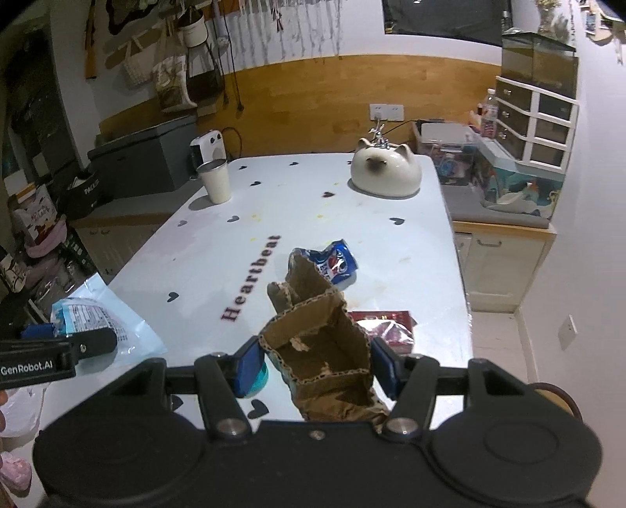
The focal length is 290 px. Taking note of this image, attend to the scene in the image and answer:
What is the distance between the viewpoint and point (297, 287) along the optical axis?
17.2 cm

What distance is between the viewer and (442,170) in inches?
42.35

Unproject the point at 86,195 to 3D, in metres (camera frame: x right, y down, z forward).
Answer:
(-1.520, -0.488, 1.395)

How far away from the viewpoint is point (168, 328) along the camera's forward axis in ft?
1.37

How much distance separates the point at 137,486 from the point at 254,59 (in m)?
1.68

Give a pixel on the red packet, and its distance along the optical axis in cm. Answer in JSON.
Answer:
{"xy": [385, 324], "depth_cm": 35.5}

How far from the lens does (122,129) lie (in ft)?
5.17

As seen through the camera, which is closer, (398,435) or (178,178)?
(398,435)

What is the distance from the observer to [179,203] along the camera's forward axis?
1290 millimetres

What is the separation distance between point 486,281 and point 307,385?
48.65 inches

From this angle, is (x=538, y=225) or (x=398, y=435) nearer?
(x=398, y=435)

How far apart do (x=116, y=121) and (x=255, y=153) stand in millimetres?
1204

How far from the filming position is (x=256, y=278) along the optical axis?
0.49 metres

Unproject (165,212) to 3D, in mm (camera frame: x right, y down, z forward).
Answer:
(-750, -282, 1253)

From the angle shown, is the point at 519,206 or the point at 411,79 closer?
the point at 519,206

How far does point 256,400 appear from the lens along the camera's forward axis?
318mm

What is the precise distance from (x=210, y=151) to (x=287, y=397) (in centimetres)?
147.7

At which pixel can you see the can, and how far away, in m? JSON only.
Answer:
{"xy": [337, 266], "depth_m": 0.419}

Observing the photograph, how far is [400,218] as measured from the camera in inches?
22.79
